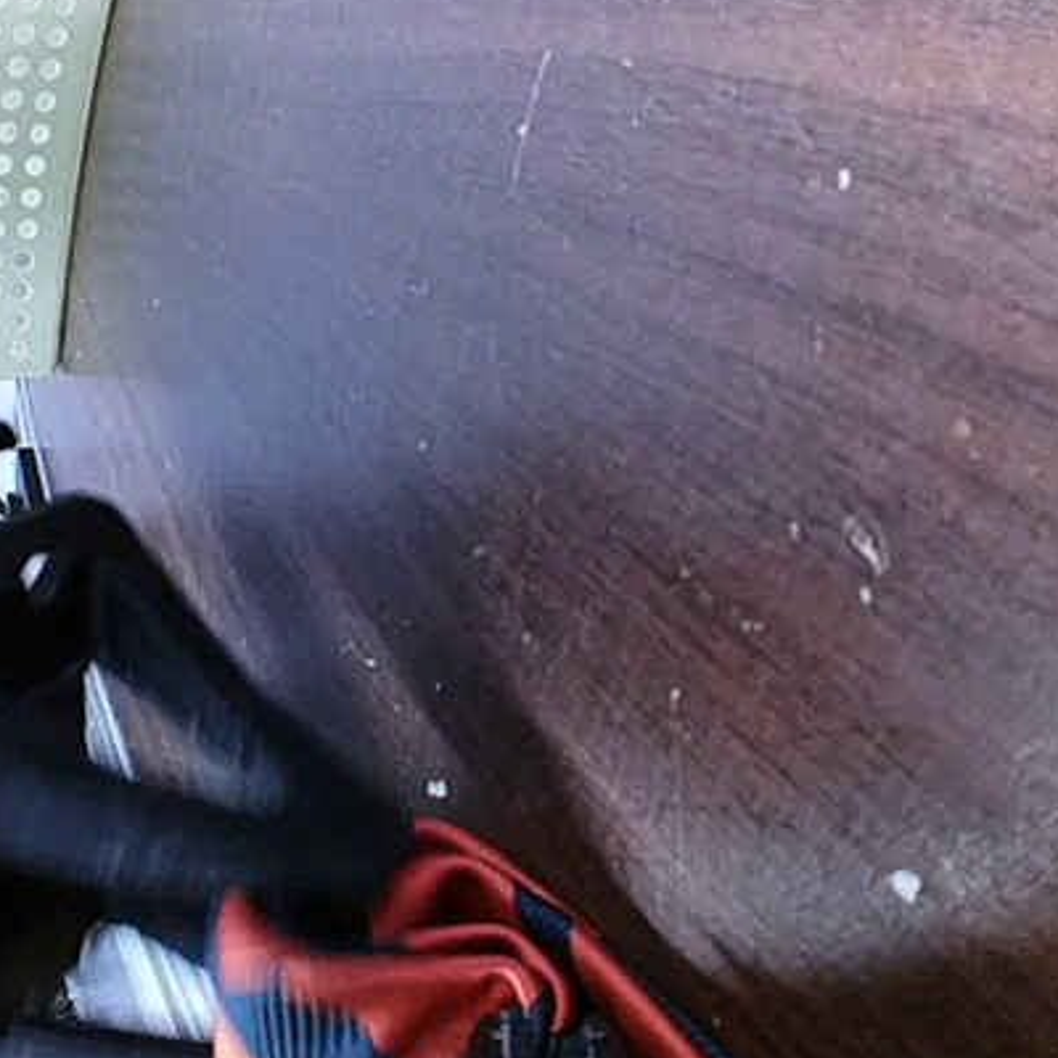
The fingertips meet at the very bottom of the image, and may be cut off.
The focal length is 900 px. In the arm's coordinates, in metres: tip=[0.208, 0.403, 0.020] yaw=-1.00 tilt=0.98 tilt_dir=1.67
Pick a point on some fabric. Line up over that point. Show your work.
Fabric: at (347, 1024)
Going straight down, the gripper lands at: (606, 1025)
Error right in the image ≈ -0.009 m
Error up in the image ≈ 0.007 m
Image right, in the arm's axes = (cos(yaw), sin(yaw)) = (cos(-1.00), sin(-1.00)) = (0.540, -0.841)
Image up, in the arm's axes = (-sin(yaw), cos(yaw)) = (0.841, 0.540)
Move = error right × image right + error up × image up = -0.009 × (0.540, -0.841) + 0.007 × (0.841, 0.540) = (0.001, 0.011) m
New position = tip + move = (0.208, 0.403) + (0.001, 0.011) = (0.209, 0.414) m
Length of the move = √(0.001² + 0.011²) = 0.011 m
Lined up before the move (within 0.02 m)? 0.011 < 0.02, so yes
